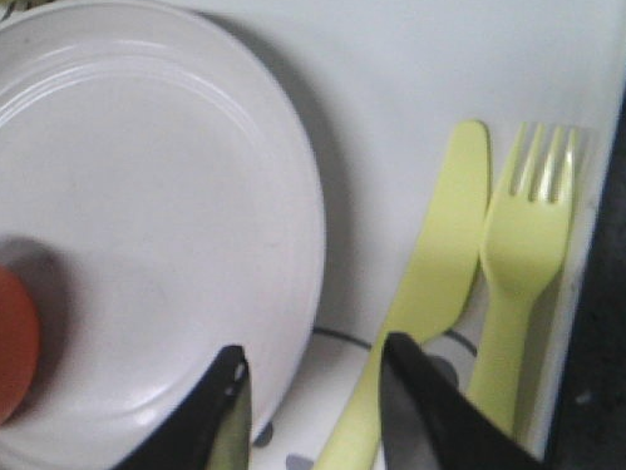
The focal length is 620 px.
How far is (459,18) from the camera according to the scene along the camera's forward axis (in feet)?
0.715

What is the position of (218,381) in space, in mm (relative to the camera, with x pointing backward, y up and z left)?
(-97, -23, 15)

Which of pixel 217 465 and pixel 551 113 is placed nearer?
pixel 217 465

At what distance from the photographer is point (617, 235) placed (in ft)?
0.643

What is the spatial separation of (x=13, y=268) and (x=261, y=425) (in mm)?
128

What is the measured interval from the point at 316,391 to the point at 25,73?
0.184m

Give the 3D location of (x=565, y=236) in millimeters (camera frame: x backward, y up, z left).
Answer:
(-190, 0, -77)

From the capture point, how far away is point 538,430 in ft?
0.596

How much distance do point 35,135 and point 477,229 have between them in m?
0.183

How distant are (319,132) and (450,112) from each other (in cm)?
4.7

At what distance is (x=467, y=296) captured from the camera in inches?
7.80

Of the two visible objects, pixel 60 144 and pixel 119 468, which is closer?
pixel 119 468

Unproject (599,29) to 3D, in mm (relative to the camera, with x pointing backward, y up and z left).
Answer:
(-203, 68, -94)

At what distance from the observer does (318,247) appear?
212 millimetres

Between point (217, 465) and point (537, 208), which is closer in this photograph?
point (217, 465)

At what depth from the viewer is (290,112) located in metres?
0.219

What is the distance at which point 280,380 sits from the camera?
0.204 metres

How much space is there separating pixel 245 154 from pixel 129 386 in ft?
0.311

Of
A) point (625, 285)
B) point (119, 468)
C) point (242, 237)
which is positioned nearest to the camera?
point (119, 468)

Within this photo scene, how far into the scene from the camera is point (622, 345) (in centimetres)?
19.0

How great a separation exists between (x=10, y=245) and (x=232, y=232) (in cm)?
9.6

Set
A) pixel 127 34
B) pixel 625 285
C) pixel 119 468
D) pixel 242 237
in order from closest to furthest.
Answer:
pixel 119 468 → pixel 625 285 → pixel 242 237 → pixel 127 34

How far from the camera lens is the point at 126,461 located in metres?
0.077
